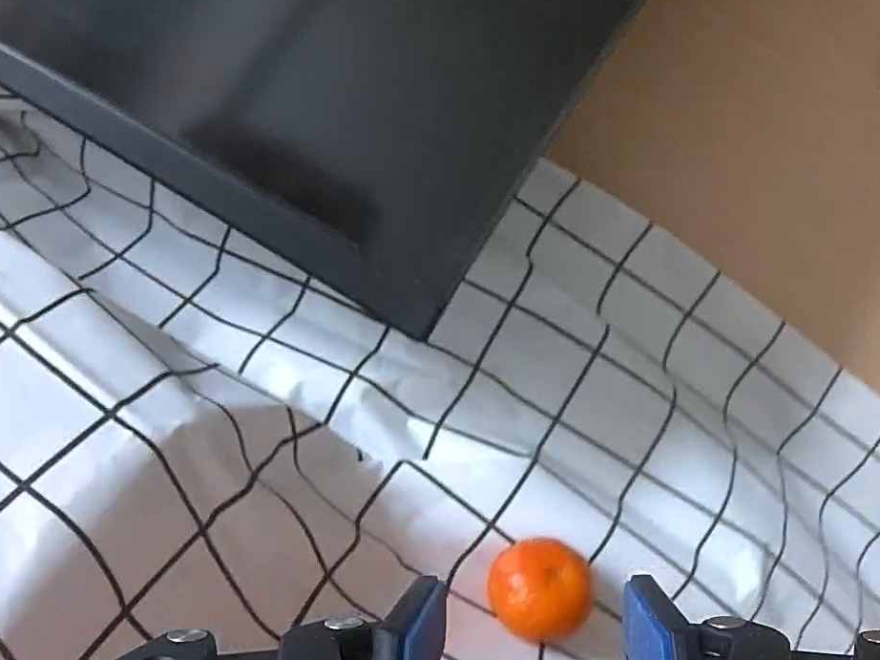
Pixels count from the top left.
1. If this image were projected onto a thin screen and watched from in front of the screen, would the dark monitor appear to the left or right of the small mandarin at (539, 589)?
left
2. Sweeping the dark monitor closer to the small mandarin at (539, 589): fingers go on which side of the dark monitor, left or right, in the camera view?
left
